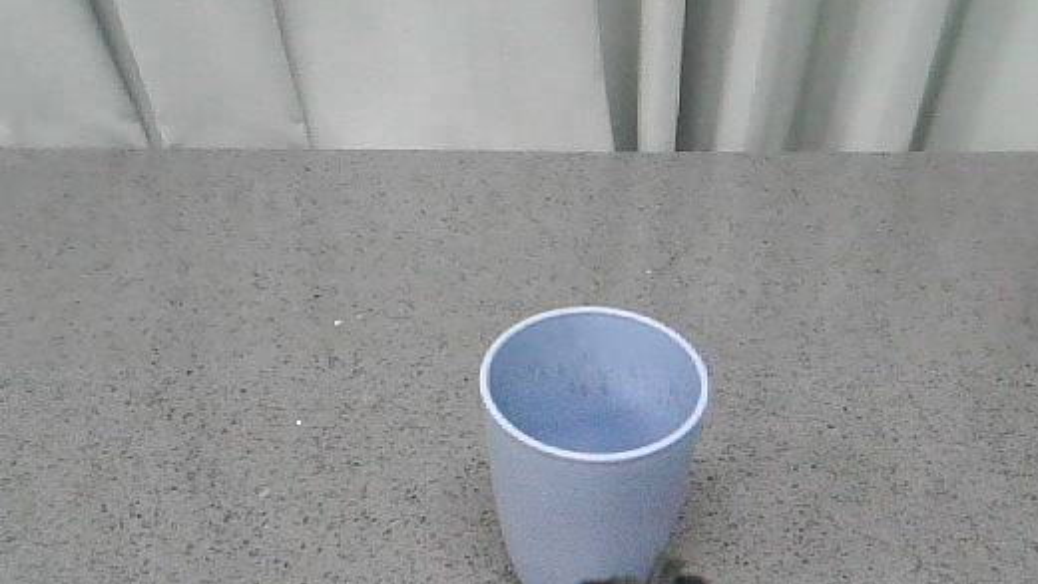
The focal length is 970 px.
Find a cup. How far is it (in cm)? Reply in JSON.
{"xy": [594, 391], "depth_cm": 37.9}
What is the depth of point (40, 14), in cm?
53.9
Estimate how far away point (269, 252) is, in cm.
54.4
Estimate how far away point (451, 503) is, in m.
0.42
